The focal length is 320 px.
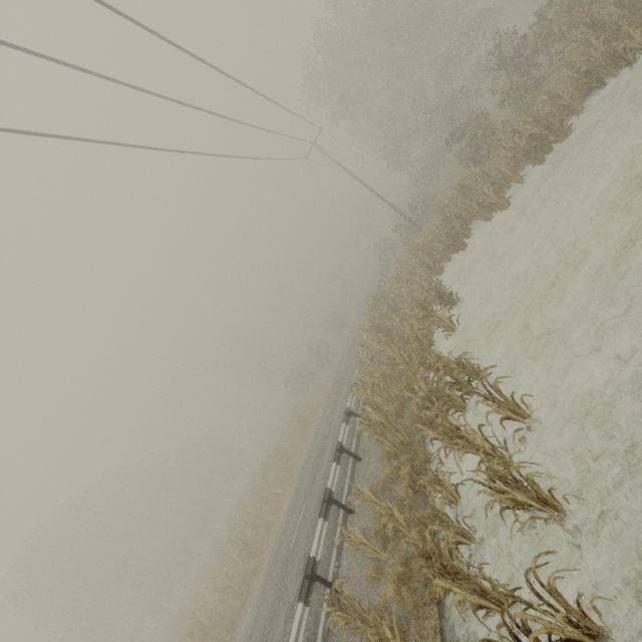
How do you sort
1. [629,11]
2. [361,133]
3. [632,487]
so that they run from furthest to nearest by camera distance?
[361,133] → [629,11] → [632,487]

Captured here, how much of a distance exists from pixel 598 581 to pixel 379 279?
1104 inches

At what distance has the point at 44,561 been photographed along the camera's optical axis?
30703mm

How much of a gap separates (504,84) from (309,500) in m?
22.2

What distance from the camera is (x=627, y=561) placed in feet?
12.5

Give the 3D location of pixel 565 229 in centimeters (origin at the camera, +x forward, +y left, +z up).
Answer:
(910, -693, 260)

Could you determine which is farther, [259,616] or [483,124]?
[483,124]

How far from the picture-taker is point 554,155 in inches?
462

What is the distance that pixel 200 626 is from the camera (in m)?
13.3

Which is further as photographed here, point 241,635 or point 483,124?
point 483,124

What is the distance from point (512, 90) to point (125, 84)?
1818cm

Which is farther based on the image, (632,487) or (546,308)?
(546,308)

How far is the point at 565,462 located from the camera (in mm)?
5211

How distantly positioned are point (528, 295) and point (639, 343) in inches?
156

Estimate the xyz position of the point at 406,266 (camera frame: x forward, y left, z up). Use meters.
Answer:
(18.59, -4.97, 3.17)

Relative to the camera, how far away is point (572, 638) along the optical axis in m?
3.22

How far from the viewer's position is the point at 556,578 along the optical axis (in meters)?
3.26

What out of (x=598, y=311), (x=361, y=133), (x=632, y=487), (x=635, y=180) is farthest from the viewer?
(x=361, y=133)

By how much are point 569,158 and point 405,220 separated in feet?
61.5
